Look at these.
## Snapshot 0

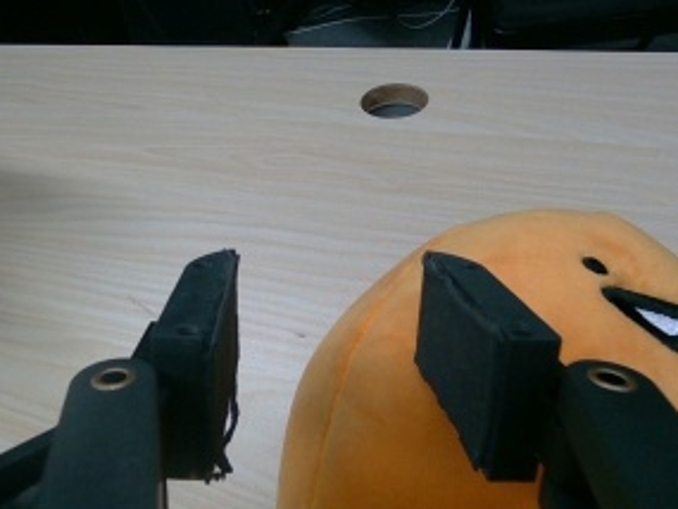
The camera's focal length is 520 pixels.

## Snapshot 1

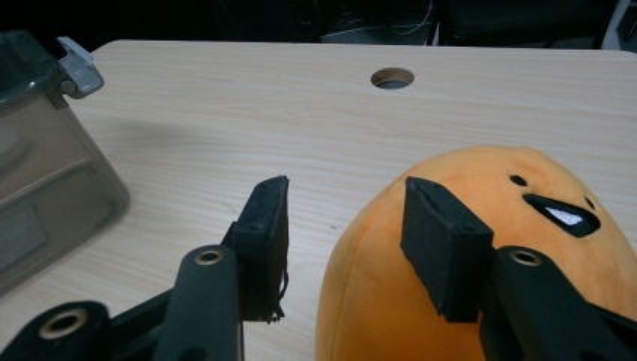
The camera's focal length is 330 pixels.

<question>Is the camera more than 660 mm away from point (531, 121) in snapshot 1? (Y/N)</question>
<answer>N</answer>
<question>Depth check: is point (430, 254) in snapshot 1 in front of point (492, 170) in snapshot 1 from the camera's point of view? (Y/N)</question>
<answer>Y</answer>
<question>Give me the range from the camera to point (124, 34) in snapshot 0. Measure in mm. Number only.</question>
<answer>1670</answer>
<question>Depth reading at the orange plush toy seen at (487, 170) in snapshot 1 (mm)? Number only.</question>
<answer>104</answer>
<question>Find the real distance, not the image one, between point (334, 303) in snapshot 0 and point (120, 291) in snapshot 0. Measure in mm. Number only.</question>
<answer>121</answer>
